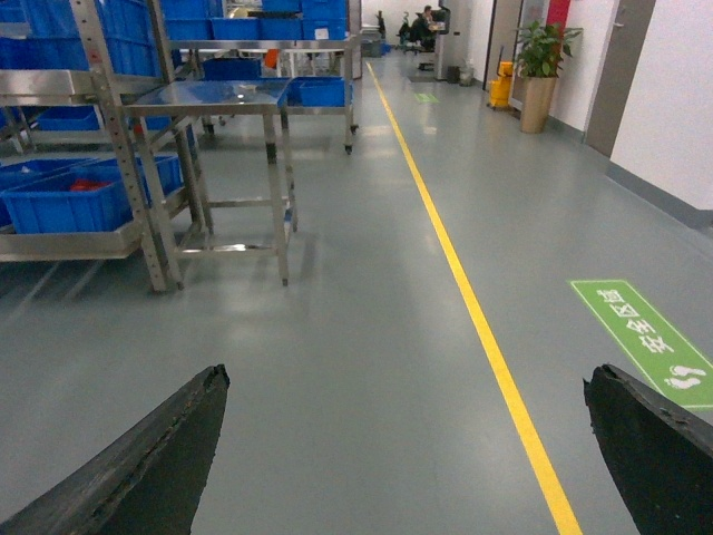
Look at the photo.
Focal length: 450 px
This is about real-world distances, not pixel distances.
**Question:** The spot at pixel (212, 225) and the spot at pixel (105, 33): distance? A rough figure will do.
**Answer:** 1.0 m

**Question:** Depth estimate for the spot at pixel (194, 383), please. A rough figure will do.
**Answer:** 0.1 m

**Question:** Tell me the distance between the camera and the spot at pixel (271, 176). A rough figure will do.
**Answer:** 1.7 m

